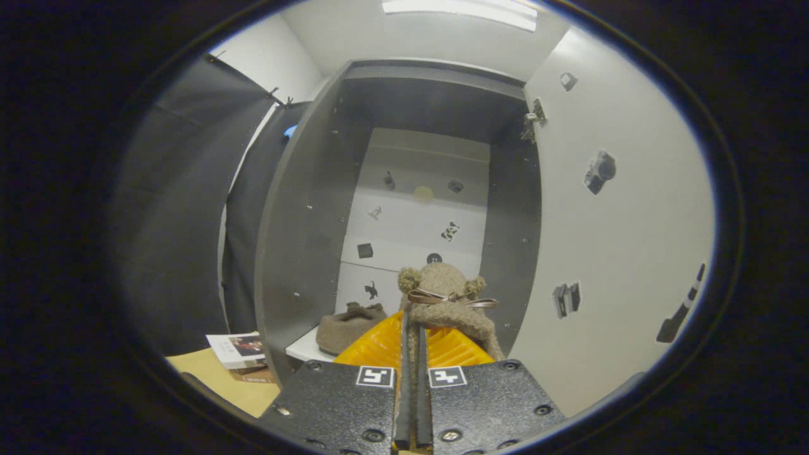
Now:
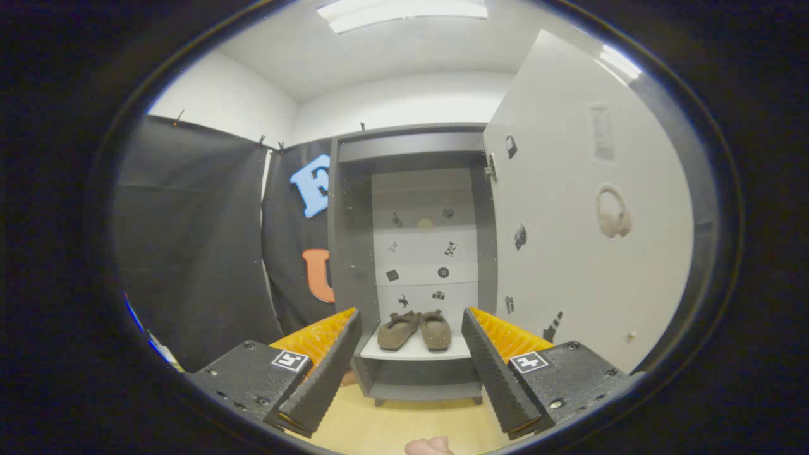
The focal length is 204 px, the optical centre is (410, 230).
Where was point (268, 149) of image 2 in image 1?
[275, 102]
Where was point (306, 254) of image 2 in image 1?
hidden
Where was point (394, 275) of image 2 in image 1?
[367, 251]
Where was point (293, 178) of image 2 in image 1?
[288, 131]
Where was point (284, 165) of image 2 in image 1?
[284, 118]
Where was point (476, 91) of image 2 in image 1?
hidden
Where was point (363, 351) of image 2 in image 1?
[290, 347]
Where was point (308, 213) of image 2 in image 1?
hidden
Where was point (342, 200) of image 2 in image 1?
[330, 117]
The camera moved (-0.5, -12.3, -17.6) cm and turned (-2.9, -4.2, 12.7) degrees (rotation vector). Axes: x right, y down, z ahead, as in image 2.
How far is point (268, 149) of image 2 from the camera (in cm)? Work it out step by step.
Same point in image 1: (275, 102)
Lens distortion: too large to triangulate
Estimated depth ≈ 88.9 cm
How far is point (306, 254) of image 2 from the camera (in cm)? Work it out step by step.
Same point in image 1: hidden, so can't triangulate
Estimated depth ≈ 89.4 cm
